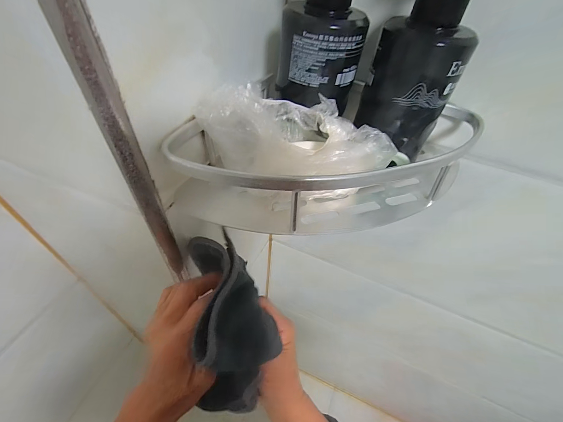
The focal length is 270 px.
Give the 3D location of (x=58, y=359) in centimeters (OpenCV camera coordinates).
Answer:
(-41.2, 27.4, 49.7)

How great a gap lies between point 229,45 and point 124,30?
95 millimetres

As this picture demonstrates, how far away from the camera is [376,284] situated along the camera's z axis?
554mm

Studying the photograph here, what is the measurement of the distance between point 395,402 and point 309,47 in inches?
49.13

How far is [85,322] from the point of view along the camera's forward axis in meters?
0.519

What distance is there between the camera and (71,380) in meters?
0.542

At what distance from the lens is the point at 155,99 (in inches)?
6.76

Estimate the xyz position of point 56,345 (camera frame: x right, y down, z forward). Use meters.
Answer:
(-0.404, 0.242, 0.484)

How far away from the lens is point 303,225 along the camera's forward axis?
20.8cm

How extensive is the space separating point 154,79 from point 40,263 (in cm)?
39.8

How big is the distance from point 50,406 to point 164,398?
0.507 meters

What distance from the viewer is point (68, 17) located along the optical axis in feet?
0.383

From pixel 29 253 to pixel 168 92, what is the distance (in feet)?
1.225

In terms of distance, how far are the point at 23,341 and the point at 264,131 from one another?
52.2 centimetres

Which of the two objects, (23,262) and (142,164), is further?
(23,262)

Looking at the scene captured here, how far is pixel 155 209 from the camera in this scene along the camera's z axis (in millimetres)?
210

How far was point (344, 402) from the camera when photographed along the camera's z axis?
3.422 ft

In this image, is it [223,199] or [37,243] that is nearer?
[223,199]

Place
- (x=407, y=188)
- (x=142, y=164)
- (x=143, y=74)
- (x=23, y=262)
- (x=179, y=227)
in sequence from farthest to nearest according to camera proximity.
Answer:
(x=23, y=262)
(x=179, y=227)
(x=407, y=188)
(x=142, y=164)
(x=143, y=74)

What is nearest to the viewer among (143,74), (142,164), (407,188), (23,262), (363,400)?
(143,74)

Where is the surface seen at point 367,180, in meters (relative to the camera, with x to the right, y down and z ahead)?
(0.058, -0.021, 0.181)

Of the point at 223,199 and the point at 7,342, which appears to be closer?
the point at 223,199

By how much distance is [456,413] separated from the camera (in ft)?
2.750
